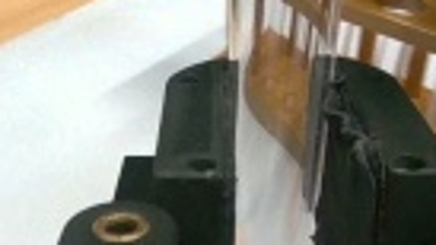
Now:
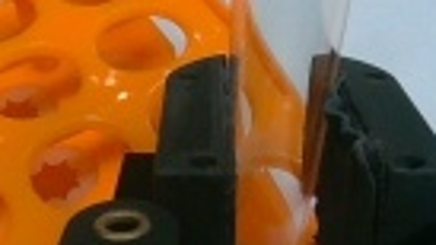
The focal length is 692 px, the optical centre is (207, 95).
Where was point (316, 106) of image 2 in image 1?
on the gripper
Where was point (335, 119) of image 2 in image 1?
on the gripper
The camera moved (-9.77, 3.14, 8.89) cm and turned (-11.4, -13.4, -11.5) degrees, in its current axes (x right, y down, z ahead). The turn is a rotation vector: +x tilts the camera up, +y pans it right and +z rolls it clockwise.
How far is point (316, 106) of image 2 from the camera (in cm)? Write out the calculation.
Match in image 1: it moves with the camera, so can't triangulate
Depth by eye: about 8.1 cm
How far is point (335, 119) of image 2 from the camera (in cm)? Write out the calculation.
Match in image 1: it moves with the camera, so can't triangulate
Depth by eye: about 8.4 cm
